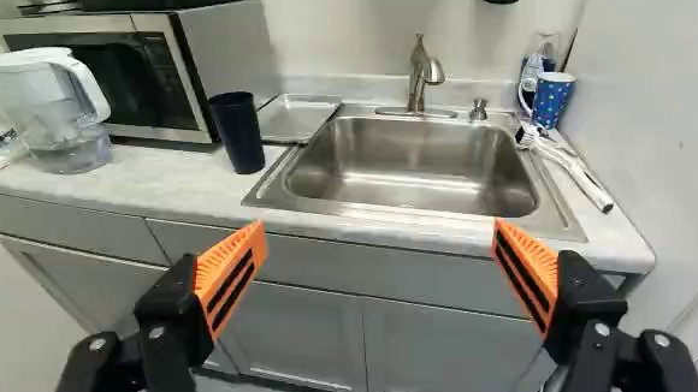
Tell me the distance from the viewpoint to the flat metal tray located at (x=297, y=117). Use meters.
0.845 m.

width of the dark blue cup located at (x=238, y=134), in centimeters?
7.7 cm.

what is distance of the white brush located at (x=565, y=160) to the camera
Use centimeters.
61.7 cm.

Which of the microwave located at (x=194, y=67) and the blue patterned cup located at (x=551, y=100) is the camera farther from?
The blue patterned cup.

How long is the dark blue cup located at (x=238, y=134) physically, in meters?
0.174 m.

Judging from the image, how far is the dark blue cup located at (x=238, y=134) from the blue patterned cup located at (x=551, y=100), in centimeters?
73.8 cm.

